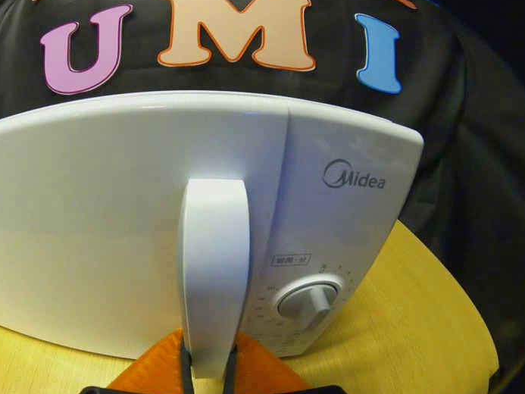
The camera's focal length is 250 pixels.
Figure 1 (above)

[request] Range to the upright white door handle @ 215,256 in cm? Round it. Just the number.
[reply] 7
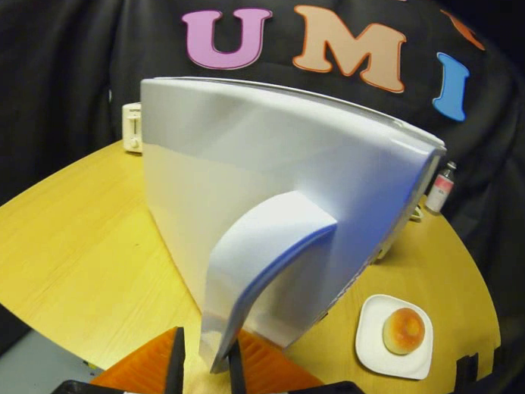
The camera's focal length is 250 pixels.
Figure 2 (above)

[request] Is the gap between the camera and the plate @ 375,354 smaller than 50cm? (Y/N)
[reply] Y
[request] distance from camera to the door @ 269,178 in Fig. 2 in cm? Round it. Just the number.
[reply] 10
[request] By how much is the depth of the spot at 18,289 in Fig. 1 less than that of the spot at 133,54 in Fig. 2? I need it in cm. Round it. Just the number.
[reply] 57
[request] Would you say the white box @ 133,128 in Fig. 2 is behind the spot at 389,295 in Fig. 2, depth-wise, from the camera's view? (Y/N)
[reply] Y
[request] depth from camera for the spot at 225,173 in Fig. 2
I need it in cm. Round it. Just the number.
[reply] 13
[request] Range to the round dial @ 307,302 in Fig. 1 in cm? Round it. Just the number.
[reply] 12
